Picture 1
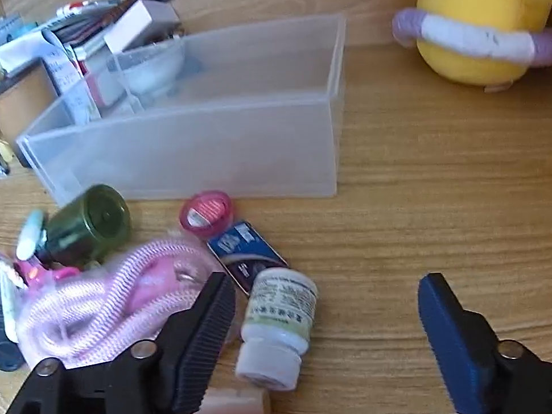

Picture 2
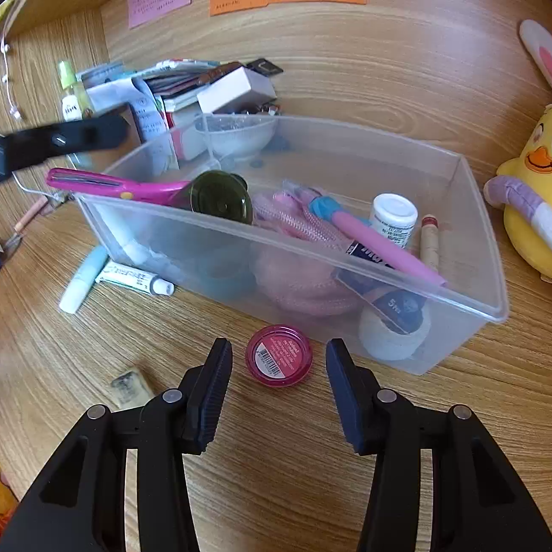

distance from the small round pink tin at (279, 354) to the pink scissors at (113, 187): 5.9 inches
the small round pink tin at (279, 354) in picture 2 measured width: 1.4 inches
